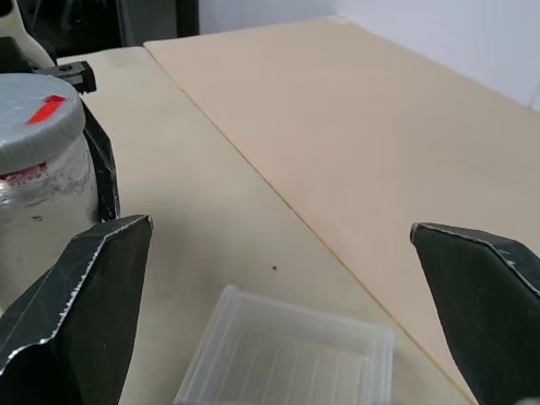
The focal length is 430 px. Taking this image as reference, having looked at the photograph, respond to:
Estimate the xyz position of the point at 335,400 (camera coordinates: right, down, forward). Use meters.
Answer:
(0.037, 0.112, 0.250)

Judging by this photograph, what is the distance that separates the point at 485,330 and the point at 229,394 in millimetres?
197

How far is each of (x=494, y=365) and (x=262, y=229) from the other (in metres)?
0.295

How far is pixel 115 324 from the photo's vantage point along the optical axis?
75mm

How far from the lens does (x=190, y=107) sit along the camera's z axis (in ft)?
1.736

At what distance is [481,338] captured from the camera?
0.079 metres

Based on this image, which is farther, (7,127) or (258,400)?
(258,400)

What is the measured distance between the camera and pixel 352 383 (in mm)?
259

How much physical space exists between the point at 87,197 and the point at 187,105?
416 mm

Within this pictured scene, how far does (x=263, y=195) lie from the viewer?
404 millimetres

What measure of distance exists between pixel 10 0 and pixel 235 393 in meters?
0.218

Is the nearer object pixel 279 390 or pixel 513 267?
pixel 513 267

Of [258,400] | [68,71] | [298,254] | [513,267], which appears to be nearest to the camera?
[513,267]

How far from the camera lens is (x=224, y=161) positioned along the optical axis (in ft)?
1.447

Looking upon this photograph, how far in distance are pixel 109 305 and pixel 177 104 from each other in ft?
1.598

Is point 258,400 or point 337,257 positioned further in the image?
point 337,257

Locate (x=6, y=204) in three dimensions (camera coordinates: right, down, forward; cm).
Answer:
(-7.1, 0.0, 11.2)

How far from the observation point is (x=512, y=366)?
0.235ft

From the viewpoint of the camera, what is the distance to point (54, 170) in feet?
0.375

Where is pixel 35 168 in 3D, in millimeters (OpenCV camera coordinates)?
(-61, -9, 109)

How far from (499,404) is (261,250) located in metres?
0.275

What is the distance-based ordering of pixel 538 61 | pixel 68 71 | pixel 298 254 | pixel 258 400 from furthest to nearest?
pixel 538 61 → pixel 298 254 → pixel 258 400 → pixel 68 71

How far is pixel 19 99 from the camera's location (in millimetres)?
117
